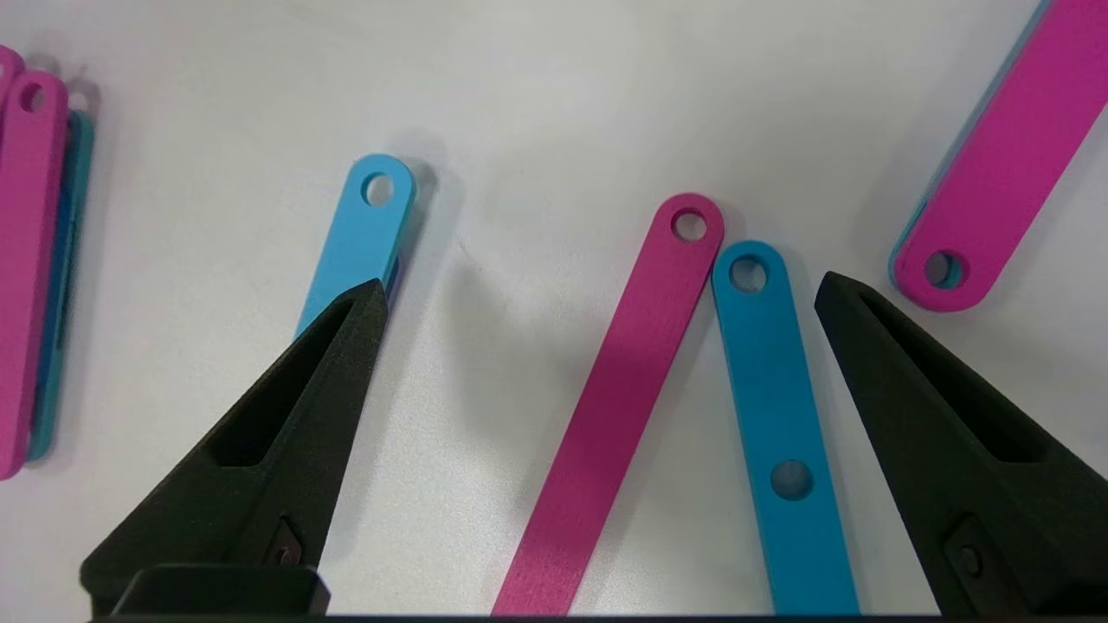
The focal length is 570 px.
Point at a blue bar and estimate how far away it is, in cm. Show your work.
Pixel: (776, 415)
Edges: (740, 439), (821, 423)
Size in pixels = √((821 − 740)² + (439 − 423)²) = 83 px
True size ≈ 1.9 cm
Depth = focal length × true size ÷ size in pixels = 570 × 1.9 ÷ 83 = 13.0 cm
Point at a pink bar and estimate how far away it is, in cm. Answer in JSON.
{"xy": [618, 397], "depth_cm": 14.1}
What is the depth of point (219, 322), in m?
0.172
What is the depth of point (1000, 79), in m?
0.138
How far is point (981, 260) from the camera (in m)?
0.124
